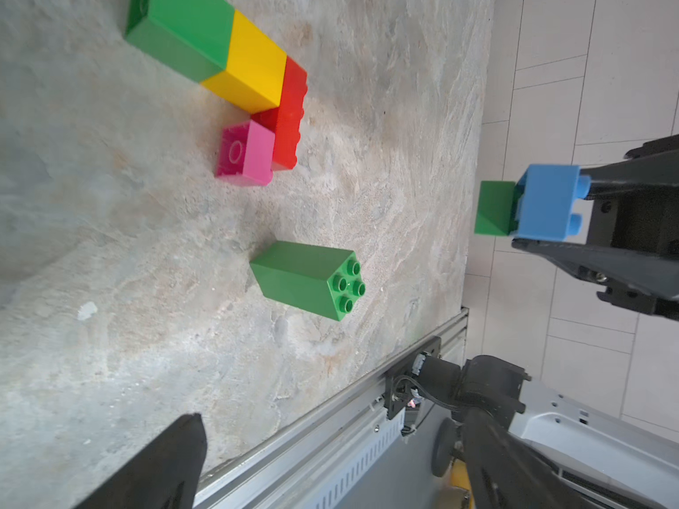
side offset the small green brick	Right: 98 mm.
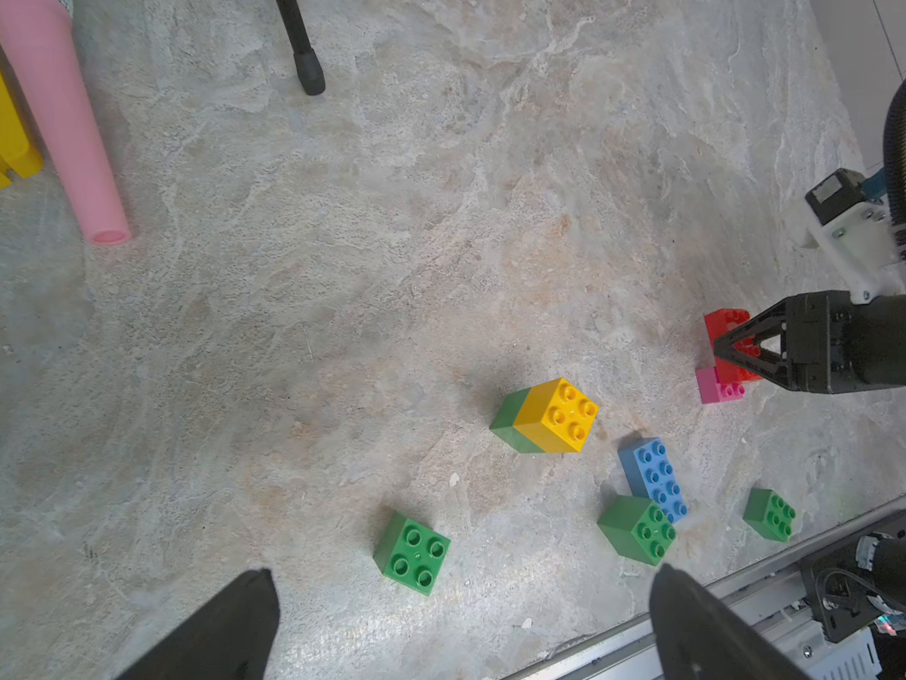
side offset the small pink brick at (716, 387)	Right: 234 mm.
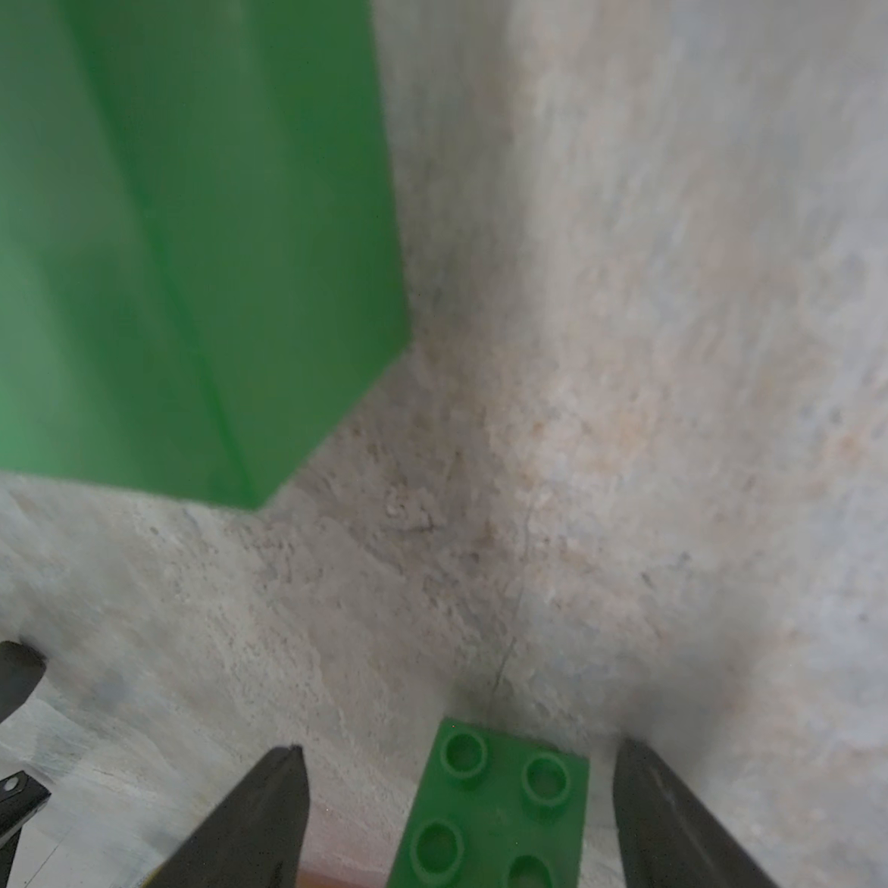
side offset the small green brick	Right: 6 mm.
